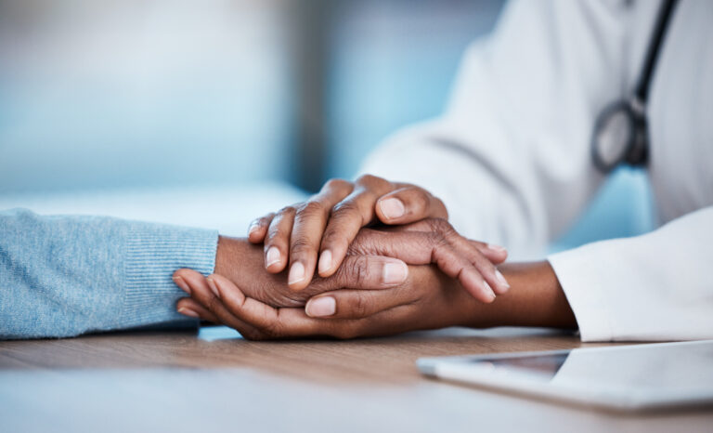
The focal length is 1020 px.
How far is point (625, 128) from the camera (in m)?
1.031
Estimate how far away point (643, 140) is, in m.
1.017
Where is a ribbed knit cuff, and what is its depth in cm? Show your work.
Position in the image: (160, 269)
Endpoints: (121, 326), (192, 229)
Size in the image = √((192 - 121)² + (326 - 229)²) = 120 px
Actual size ≈ 7.9 cm
Distance = focal length × actual size / size in the image = 1020 × 7.9 / 120 = 67.2 cm
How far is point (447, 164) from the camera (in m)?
1.005
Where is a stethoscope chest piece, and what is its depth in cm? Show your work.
Position in the image: (620, 136)
Endpoints: (607, 172), (634, 98)
Size in the image = √((634 - 607)² + (172 - 98)²) = 79 px
Actual size ≈ 8.0 cm
Distance = focal length × actual size / size in the image = 1020 × 8.0 / 79 = 103.3 cm
